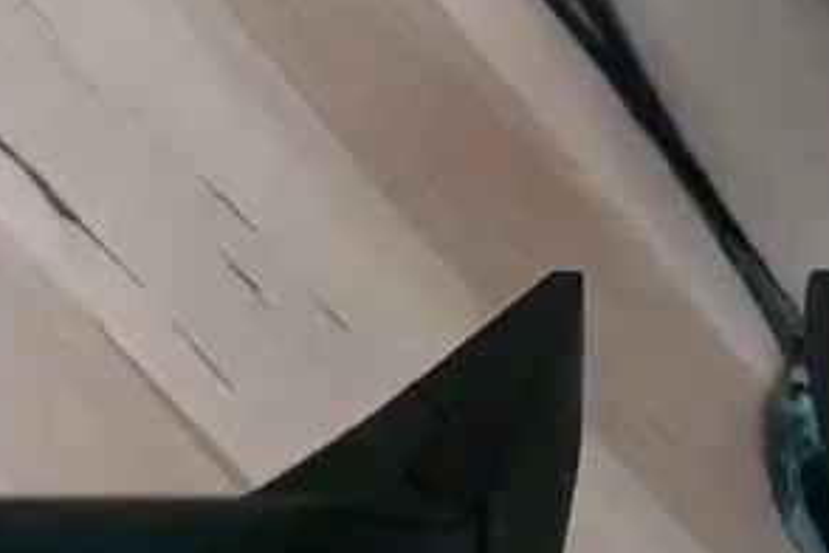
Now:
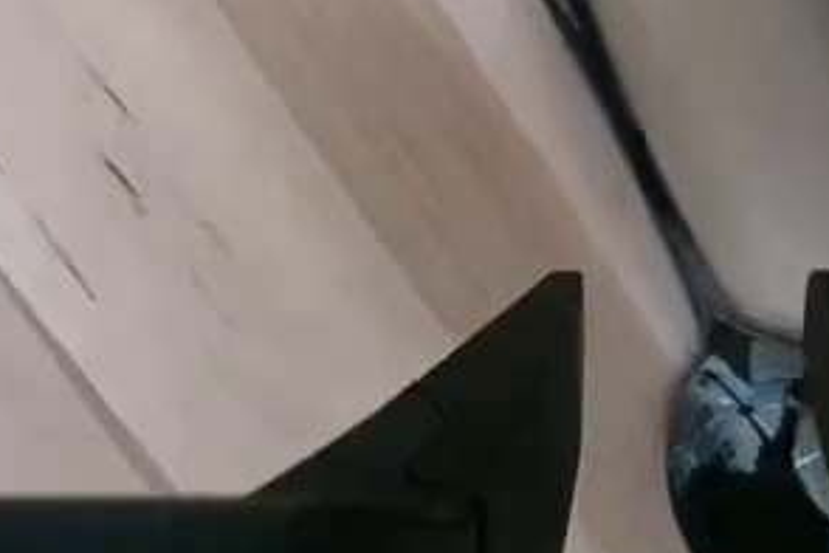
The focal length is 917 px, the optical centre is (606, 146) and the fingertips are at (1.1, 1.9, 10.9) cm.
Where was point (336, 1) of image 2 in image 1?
[416, 92]
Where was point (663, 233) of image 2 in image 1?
[732, 256]
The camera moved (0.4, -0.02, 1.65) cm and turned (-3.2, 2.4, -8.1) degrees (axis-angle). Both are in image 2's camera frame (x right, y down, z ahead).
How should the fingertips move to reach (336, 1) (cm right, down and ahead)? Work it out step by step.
Match in image 1: (416, 92)
Lens distortion: small
Without the rotation = (416, 92) rotated by (3.2, -2.4, 8.1) degrees = (388, 10)
Parallax in x = 388 - 336 = 52 px
Pixels from centre = 388 - 606 = -218 px
Depth = (focal length * move right - pixels from centre * move ahead) / parallax = (917 * 0.4 - (-218) * 1.65) / 52 = (366.8 - (-359.7)) / 52 = 726.5 / 52 = 14.0 cm
Right of the camera = (x - centre x) * depth / focal length = (336 - 606) * 14.0 / 917 = -4.1 cm
Down from the camera = (y - centre y) * depth / focal length = (1 - 146) * 14.0 / 917 = -2.2 cm
Offset = (right, down, depth) - fingertips = (-4.1, -2.2, 14.0) - (1.1, 1.9, 10.9) = (-5.2, -4.1, 3.1) cm
Between the fingers? no
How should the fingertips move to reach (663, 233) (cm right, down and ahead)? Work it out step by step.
Match in image 1: (732, 256)
Lens distortion: small
Without the rotation = (732, 256) rotated by (3.2, -2.4, 8.1) degrees = (680, 218)
Parallax in x = 680 - 663 = 17 px
Pixels from centre = 680 - 606 = 74 px
Depth = (focal length * move right - pixels from centre * move ahead) / parallax = (917 * 0.4 - 74 * 1.65) / 17 = (366.8 - 122.1) / 17 = 244.7 / 17 = 14.4 cm
Right of the camera = (x - centre x) * depth / focal length = (663 - 606) * 14.4 / 917 = 0.9 cm
Down from the camera = (y - centre y) * depth / focal length = (233 - 146) * 14.4 / 917 = 1.4 cm
Offset = (right, down, depth) - fingertips = (0.9, 1.4, 14.4) - (1.1, 1.9, 10.9) = (-0.2, -0.5, 3.5) cm
Between the fingers? no
